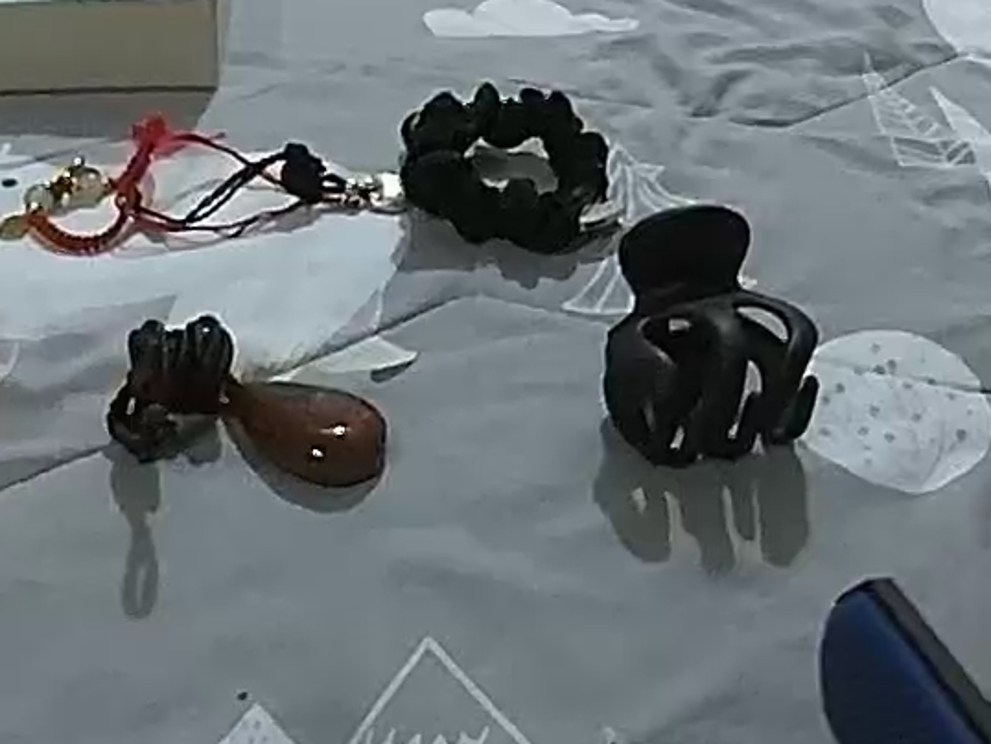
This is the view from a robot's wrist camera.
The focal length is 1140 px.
Q: Sorting detections by x descending, would the brown pendant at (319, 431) come after or before an object sitting exactly at the image centre?
A: after
Q: Trimming the picture from its left side, which would disappear sooner: the brown pendant or the black scrunchie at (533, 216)?
A: the brown pendant
Q: Scanning this photo from top to bottom, which of the brown pendant or the black scrunchie do you reach last?
A: the brown pendant
